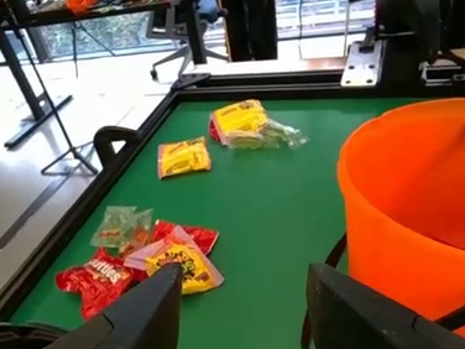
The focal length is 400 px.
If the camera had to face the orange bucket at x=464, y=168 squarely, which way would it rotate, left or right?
right
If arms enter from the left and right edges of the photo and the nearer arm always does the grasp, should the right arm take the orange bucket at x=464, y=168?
yes
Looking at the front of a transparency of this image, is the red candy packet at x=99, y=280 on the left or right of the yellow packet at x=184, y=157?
left
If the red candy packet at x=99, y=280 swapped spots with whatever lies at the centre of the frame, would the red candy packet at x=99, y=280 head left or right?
right
